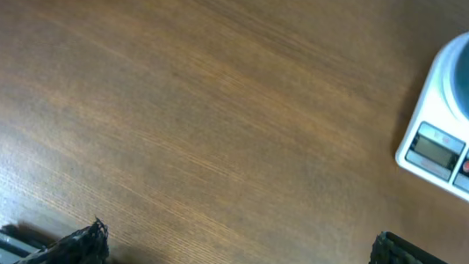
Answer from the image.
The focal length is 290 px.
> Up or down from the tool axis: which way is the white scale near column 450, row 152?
Down.
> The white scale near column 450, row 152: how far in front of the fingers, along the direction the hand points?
250 mm.
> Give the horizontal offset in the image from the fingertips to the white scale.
Right: 263 mm.
